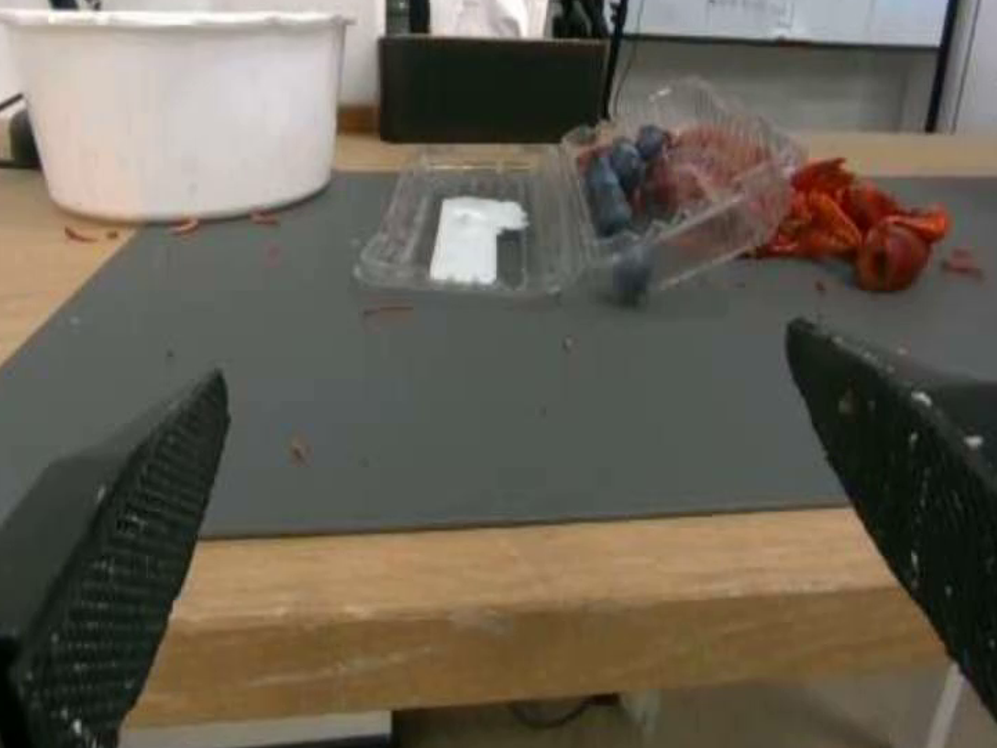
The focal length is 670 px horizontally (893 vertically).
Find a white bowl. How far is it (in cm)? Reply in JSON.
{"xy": [168, 116], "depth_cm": 38.1}
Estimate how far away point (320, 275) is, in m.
0.341
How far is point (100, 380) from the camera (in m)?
0.244
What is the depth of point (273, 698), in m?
0.156
